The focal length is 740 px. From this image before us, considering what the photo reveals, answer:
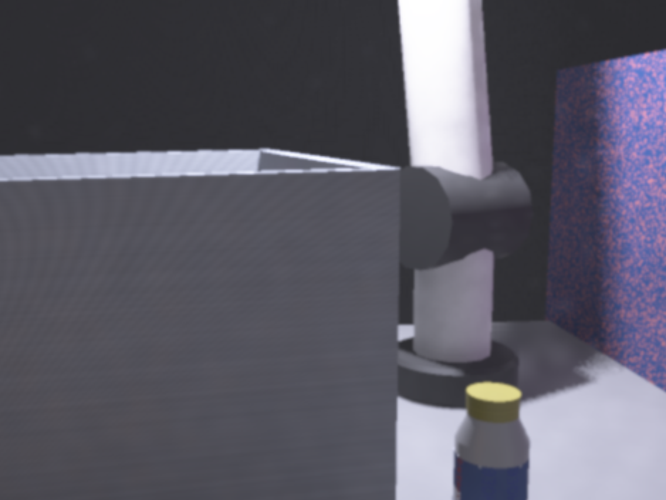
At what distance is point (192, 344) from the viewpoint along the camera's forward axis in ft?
1.268

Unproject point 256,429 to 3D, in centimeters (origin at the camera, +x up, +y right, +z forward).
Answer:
(-9.8, -4.2, 40.3)

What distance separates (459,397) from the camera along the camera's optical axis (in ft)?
2.129

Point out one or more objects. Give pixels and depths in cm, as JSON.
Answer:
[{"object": "bottle", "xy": [490, 472], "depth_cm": 42.2}]

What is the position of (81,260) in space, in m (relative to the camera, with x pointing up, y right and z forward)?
(-0.005, -0.126, 0.365)

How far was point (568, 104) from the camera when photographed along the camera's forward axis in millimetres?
884

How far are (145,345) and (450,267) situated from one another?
343 millimetres

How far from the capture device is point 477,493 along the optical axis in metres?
0.427

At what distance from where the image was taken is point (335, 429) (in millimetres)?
415

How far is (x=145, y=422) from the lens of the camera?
386 mm

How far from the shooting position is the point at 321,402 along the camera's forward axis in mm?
411

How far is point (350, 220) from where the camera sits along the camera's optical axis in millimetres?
399
